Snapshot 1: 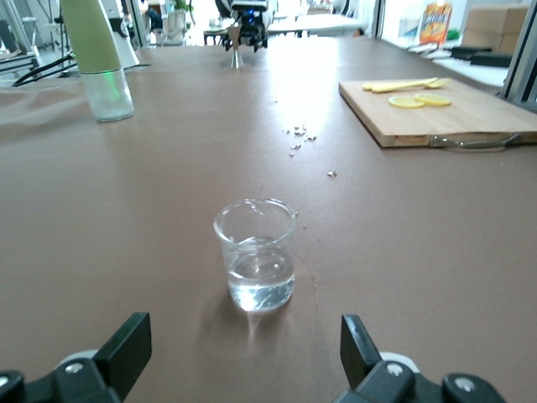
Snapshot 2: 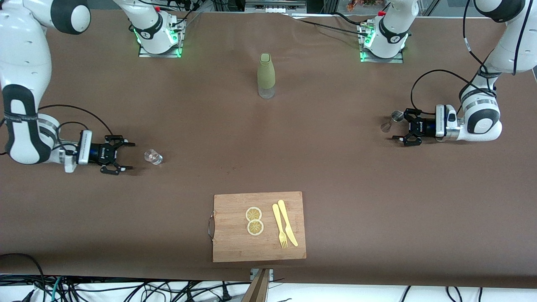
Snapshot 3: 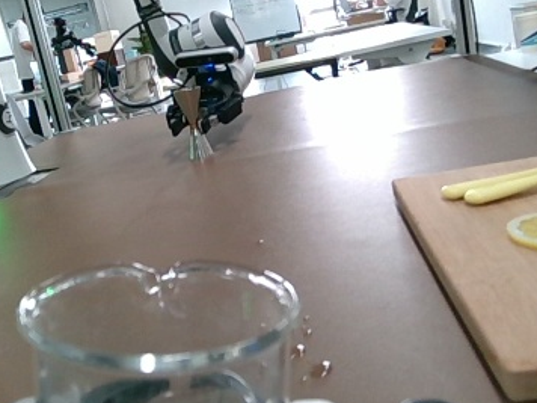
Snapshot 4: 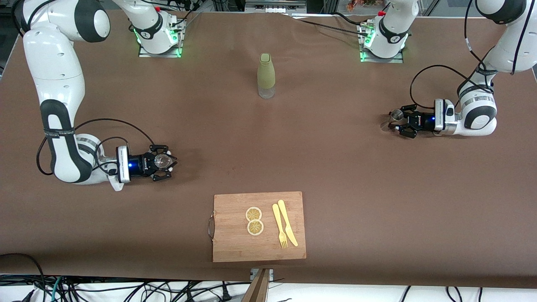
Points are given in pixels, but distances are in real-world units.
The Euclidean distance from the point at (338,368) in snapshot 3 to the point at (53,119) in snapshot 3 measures 1.534m.
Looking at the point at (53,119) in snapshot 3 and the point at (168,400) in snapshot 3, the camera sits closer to the point at (168,400) in snapshot 3.
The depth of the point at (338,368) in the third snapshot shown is 0.339m.
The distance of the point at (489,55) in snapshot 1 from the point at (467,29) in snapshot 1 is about 0.343m.
